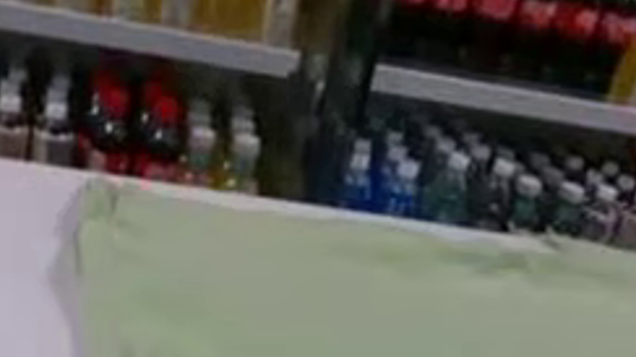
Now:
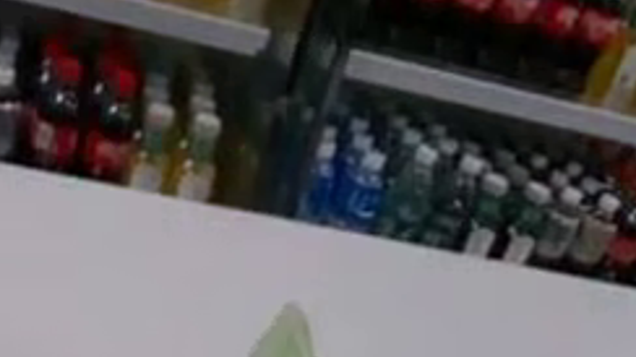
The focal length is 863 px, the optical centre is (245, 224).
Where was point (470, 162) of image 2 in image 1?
[503, 166]
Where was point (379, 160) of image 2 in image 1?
[413, 168]
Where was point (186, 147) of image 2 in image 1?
[228, 167]
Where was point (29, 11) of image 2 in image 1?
[78, 50]
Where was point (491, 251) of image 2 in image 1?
hidden
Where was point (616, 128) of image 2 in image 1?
out of view
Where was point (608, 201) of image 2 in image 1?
out of view
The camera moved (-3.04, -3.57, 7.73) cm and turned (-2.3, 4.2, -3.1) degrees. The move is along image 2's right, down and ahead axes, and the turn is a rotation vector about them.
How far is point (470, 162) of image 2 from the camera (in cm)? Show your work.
Same point in image 1: (503, 166)
Lens distortion: small
Corrected for the turn = (503, 166) rotated by (2.3, -4.2, 3.1) degrees = (440, 145)
Disparity in x = 440 - 470 = -30 px
Pixels from centre = 440 - 245 = 195 px
Depth = (focal length × move right - pixels from centre × move ahead) / disparity = (863 × (-3.04) - 195 × 7.73) / (-30) = (-2623.52 - 1507.35) / (-30) = -4130.87 / (-30) = 137.7 cm
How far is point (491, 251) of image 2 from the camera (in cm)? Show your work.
Same point in image 1: hidden, so can't triangulate
Depth by eye ≈ 149.0 cm
